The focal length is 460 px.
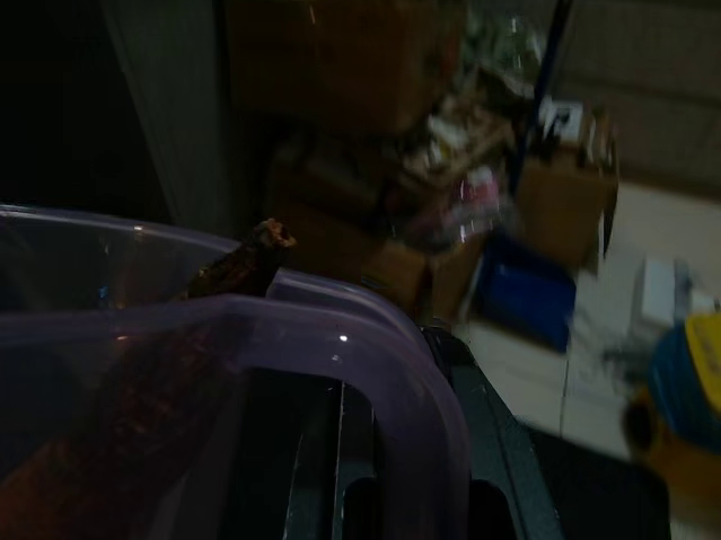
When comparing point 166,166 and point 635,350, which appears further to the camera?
point 635,350

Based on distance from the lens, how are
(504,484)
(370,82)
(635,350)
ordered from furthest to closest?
(635,350) > (370,82) > (504,484)

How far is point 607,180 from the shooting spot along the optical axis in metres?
1.107

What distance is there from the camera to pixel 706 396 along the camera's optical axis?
770mm

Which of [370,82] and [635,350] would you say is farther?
[635,350]

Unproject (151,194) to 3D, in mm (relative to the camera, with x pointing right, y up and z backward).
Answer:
(-333, 121, -725)

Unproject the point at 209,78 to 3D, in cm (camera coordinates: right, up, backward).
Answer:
(-24.8, 31.4, -74.2)

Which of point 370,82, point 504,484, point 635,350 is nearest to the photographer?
point 504,484

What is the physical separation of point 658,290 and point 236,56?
1139 mm

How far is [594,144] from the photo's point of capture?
3.792 ft

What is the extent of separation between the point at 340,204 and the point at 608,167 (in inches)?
28.32

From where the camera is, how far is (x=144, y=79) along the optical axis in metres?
0.612

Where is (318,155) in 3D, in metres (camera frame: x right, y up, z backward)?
(-0.085, 0.230, -0.912)

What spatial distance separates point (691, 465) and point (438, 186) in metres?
0.707

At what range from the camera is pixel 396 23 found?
61.7 cm

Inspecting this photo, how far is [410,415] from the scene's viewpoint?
70 mm

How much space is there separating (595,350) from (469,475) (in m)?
1.215

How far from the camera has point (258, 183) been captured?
3.126 feet

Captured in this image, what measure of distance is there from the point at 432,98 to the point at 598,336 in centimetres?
72.9

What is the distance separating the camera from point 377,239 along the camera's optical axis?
0.865 m

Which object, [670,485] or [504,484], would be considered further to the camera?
[670,485]

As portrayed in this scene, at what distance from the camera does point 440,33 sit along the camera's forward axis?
783 millimetres

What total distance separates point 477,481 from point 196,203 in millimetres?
811
